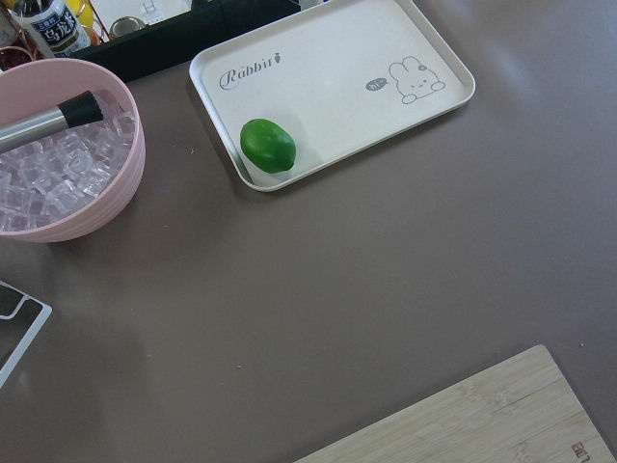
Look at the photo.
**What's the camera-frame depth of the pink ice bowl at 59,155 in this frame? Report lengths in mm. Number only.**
457

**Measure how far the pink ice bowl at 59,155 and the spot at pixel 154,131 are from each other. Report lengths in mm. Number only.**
120

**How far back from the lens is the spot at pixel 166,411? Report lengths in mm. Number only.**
422

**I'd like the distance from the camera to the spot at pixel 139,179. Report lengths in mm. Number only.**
461

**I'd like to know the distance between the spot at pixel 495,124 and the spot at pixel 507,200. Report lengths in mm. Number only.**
100

